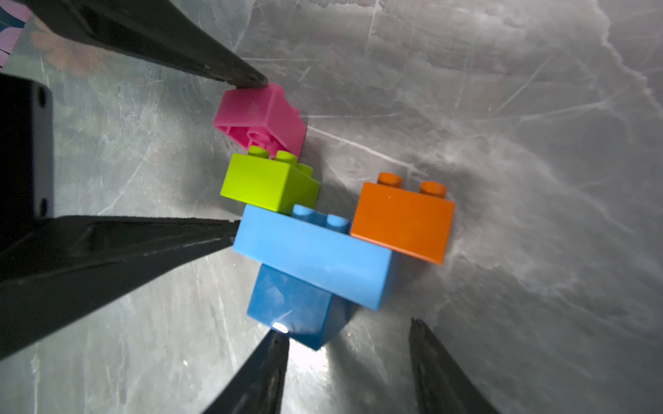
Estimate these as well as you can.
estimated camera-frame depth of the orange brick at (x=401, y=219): 7.4 centimetres
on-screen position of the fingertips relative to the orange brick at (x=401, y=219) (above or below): below
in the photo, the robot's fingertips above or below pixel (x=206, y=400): above
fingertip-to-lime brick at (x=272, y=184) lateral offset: left by 2.8 centimetres
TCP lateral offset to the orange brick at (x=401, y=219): right by 1.8 centimetres
